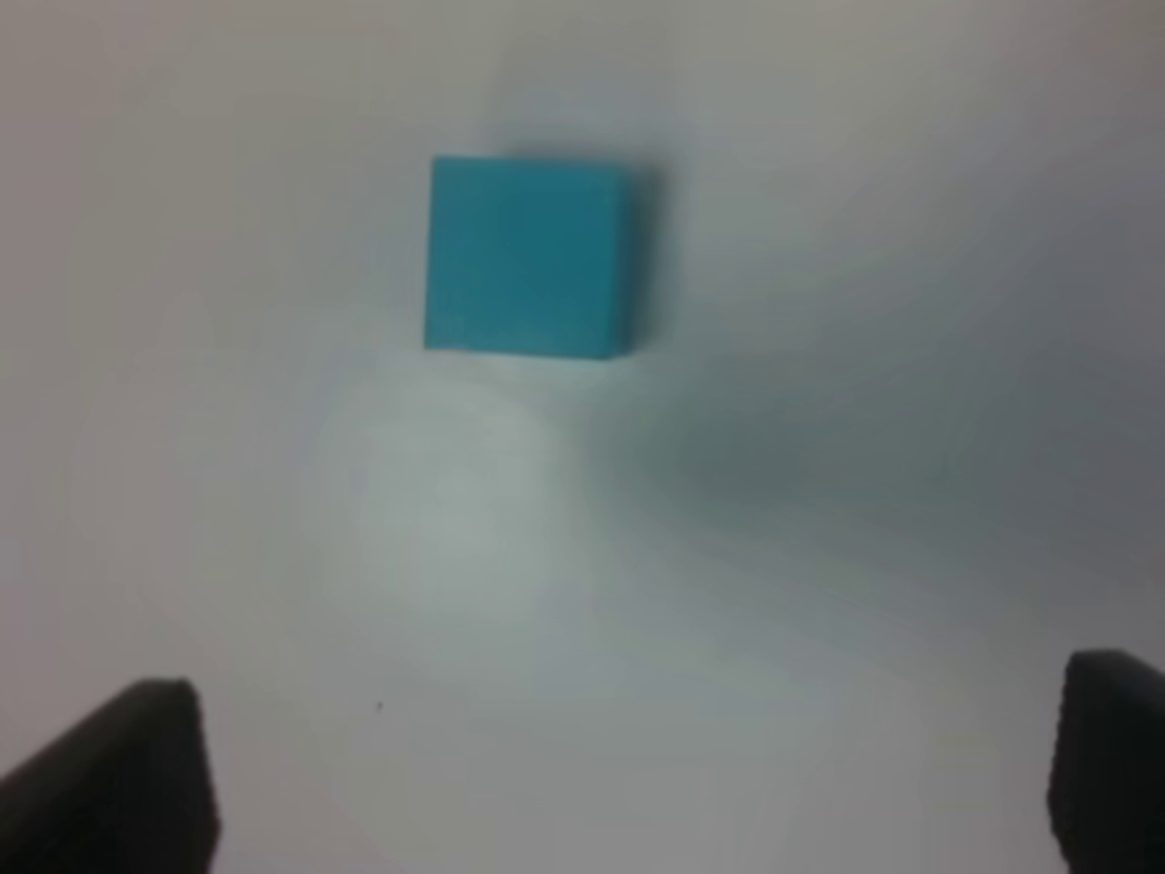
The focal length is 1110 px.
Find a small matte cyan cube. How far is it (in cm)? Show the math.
Location: (532, 254)
Endpoints: (430, 252), (630, 262)
Size in pixels = √((630 − 430)² + (262 − 252)²) = 200 px
Real size ≈ 4.2 cm
Distance from the camera = focal length × real size ÷ size in pixels = 1110 × 4.2 ÷ 200 = 23.3 cm
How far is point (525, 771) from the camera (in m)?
0.271
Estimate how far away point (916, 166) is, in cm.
25.3
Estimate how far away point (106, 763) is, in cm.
9.8
